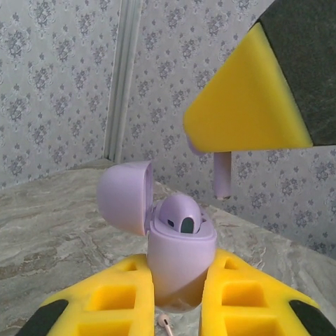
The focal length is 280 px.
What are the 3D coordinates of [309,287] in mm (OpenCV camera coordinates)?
(260, 219, 494)

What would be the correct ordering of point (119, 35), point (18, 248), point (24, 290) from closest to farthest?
1. point (24, 290)
2. point (18, 248)
3. point (119, 35)

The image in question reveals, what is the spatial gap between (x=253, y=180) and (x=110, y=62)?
0.513 m

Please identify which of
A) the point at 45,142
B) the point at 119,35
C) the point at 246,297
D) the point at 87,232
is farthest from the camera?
the point at 119,35

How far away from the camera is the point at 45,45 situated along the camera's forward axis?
0.592 meters

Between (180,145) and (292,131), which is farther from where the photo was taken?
(180,145)

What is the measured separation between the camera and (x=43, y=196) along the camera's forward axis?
59.7 centimetres

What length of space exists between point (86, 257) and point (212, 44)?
56.4 centimetres

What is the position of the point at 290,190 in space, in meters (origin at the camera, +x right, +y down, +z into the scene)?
(0.303, 0.054, 0.669)

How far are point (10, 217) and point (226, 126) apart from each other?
0.540 meters

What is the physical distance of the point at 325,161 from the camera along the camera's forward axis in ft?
2.023

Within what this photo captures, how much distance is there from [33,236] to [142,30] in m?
0.597

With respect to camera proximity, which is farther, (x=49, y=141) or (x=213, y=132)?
(x=49, y=141)

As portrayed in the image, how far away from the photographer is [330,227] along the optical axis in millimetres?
644

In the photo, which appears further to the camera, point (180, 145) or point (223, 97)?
point (180, 145)

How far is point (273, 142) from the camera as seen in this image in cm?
7.4

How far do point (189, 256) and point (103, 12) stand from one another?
0.767 meters

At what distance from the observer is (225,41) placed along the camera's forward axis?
0.662m

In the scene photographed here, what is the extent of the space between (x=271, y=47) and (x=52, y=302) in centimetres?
8.0

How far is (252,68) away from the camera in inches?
2.80

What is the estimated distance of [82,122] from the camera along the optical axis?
767 millimetres

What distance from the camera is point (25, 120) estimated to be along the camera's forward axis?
612 mm

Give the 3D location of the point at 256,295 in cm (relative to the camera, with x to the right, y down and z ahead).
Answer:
(2.2, 3.2, 6.8)
